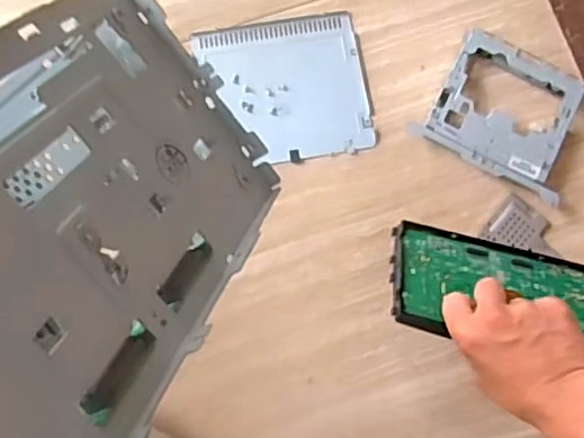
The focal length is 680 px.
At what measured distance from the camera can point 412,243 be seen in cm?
63.7

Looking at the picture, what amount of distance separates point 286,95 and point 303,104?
0.80 inches

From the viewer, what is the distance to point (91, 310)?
19.8cm

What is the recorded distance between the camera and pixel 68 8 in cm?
23.7

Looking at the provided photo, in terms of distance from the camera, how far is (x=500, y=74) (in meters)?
0.729

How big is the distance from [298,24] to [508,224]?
0.306 metres

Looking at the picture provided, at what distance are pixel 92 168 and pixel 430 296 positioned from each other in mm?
431

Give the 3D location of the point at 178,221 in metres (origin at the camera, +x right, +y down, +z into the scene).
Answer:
(-0.041, 0.001, 0.243)

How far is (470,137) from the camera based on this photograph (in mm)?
694

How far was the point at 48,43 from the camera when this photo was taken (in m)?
0.224

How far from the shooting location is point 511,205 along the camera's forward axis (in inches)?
28.04

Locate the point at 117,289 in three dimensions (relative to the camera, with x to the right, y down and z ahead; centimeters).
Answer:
(-5.3, 2.2, 20.8)

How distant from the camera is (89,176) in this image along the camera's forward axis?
21.7 centimetres

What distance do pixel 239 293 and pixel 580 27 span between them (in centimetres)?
47.1

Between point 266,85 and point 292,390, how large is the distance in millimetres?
315

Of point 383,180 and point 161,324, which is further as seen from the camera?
point 383,180

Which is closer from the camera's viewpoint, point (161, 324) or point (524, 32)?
point (161, 324)

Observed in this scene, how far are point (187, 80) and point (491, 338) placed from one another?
337 mm

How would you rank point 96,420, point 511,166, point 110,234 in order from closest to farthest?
point 96,420 < point 110,234 < point 511,166

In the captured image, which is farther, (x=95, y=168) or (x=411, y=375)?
(x=411, y=375)

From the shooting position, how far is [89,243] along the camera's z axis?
205 millimetres

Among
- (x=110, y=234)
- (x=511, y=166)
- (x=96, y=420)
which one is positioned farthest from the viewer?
(x=511, y=166)

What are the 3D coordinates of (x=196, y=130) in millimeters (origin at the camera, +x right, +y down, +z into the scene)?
(-38, -36, 270)
